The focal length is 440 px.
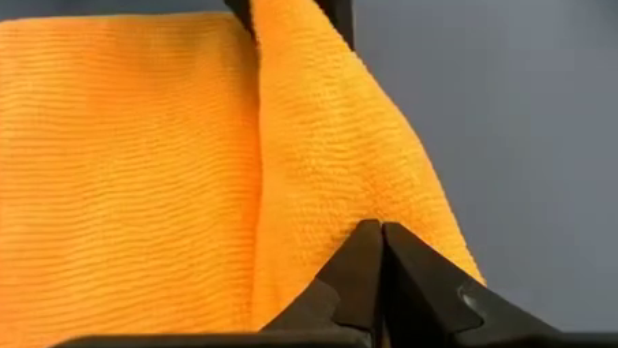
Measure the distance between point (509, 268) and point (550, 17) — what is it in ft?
0.421

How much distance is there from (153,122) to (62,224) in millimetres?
39

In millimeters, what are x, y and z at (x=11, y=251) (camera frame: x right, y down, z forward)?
(-75, 20, 116)

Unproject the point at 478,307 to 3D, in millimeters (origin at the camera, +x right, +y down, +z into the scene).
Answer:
(25, 20, 63)

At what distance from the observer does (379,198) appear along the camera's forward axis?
0.107 meters

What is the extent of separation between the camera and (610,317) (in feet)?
0.412

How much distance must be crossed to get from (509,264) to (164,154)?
108 millimetres

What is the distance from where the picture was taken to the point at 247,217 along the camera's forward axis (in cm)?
12.8

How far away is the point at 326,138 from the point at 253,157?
33 mm

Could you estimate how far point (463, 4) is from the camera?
183 mm

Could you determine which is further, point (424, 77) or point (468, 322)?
point (424, 77)

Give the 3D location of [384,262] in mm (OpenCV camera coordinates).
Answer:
(15, 18, 87)

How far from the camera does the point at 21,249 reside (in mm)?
117

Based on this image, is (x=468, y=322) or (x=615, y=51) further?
(x=615, y=51)

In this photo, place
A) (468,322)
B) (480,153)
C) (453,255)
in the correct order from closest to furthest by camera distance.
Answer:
(468,322)
(453,255)
(480,153)

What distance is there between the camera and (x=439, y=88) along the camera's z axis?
0.157 m

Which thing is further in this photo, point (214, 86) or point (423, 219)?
point (214, 86)

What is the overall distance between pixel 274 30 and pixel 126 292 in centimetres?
8.0

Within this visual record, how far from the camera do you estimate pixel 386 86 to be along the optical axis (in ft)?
0.504

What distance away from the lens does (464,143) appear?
0.147 m

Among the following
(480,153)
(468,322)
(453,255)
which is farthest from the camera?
(480,153)

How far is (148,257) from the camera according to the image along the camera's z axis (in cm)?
12.0

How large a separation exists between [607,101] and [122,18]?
0.615 feet
